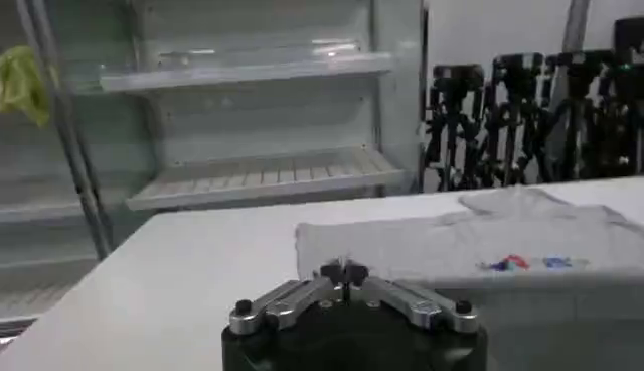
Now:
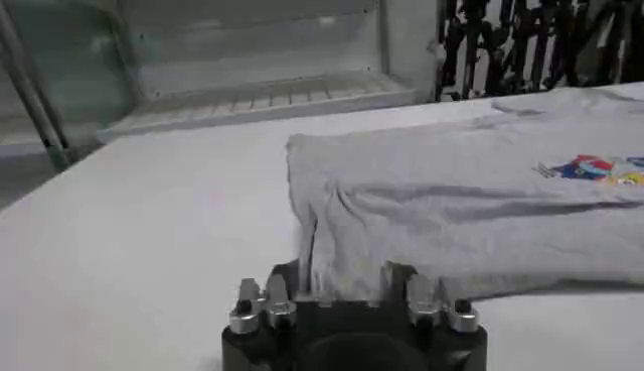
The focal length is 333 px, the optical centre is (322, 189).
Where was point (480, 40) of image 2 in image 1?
[459, 129]
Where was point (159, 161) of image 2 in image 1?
[194, 242]
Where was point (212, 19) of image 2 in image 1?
[231, 102]
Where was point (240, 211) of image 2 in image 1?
[262, 292]
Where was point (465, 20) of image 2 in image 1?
[445, 111]
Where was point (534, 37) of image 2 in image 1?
[504, 128]
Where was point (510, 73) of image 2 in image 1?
[486, 155]
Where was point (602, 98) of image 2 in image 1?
[541, 198]
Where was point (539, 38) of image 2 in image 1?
[510, 127]
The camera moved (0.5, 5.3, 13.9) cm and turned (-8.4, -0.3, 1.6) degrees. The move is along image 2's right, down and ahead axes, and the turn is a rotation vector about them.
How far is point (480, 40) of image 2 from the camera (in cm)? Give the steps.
In image 1: (459, 129)
Lens distortion: small
Without the rotation = (459, 129) rotated by (8.4, 0.3, -1.6) degrees = (464, 73)
Parallax in y = 73 - 40 = 33 px
Pixels from centre = 73 - 189 = -116 px
Depth = (focal length * move down - pixels from centre * move ahead) / parallax = (333 * 5.3 - (-116) * 13.9) / 33 = (1764.9 - (-1612.4)) / 33 = 3377.3 / 33 = 102.3 cm
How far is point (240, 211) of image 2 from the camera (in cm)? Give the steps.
In image 1: (262, 292)
Lens distortion: small
Without the rotation = (262, 292) rotated by (8.4, 0.3, -1.6) degrees = (268, 242)
Parallax in y = 242 - 211 = 31 px
Pixels from centre = 242 - 189 = 53 px
Depth = (focal length * move down - pixels from centre * move ahead) / parallax = (333 * 5.3 - 53 * 13.9) / 31 = (1764.9 - 736.7) / 31 = 1028.2 / 31 = 33.2 cm
